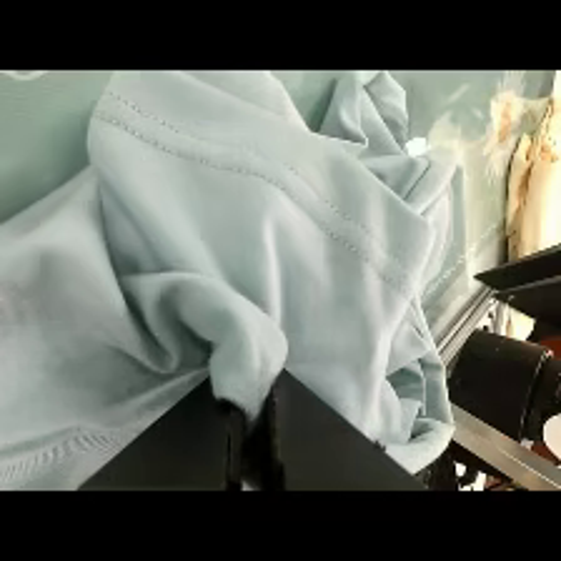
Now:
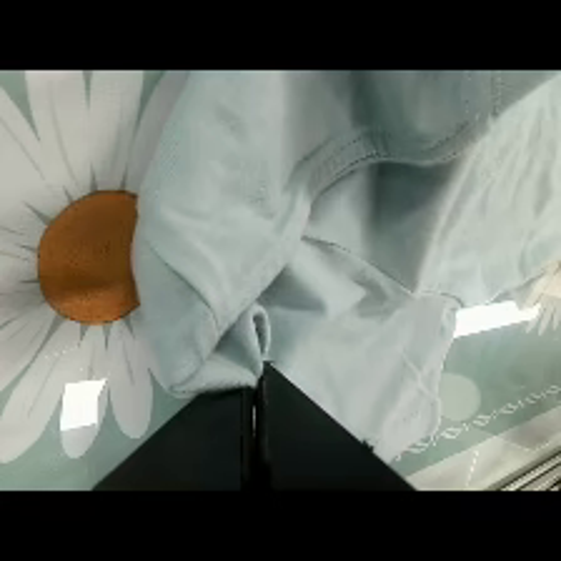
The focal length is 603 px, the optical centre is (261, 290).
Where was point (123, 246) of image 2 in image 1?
out of view
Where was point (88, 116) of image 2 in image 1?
out of view
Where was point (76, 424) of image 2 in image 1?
out of view
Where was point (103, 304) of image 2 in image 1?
out of view
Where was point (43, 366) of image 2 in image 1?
out of view
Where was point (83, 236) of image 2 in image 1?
out of view
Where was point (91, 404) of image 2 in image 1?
out of view
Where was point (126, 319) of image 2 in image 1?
out of view
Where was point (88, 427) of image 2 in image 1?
out of view
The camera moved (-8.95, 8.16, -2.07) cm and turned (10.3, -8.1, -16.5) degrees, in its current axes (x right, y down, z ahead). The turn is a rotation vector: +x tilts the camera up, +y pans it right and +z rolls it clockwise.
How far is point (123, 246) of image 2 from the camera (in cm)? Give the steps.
In image 1: out of view, so can't triangulate
Estimated depth ≈ 17.0 cm
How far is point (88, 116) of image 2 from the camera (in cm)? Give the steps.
In image 1: out of view, so can't triangulate
Estimated depth ≈ 15.2 cm
